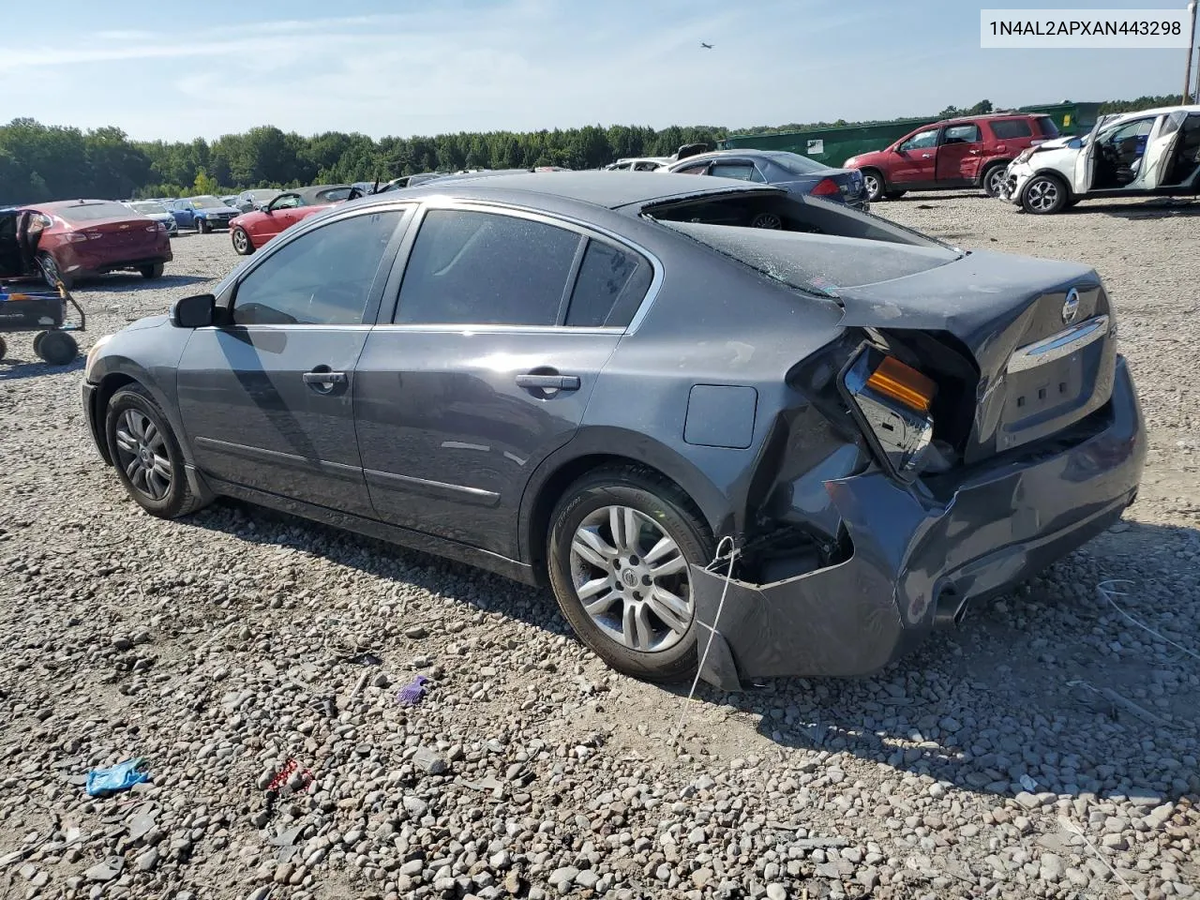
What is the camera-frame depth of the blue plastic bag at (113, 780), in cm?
294.3
